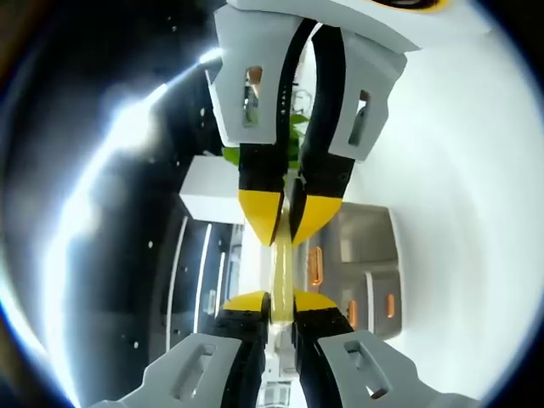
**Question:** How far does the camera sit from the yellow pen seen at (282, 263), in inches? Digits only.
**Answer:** 3.8

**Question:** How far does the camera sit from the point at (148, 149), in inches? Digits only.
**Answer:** 85.0

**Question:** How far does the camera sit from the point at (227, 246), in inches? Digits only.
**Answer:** 187.5

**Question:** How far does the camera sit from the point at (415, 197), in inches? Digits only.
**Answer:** 8.6

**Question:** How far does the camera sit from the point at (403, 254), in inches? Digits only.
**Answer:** 9.0

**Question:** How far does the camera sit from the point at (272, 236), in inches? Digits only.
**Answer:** 4.0

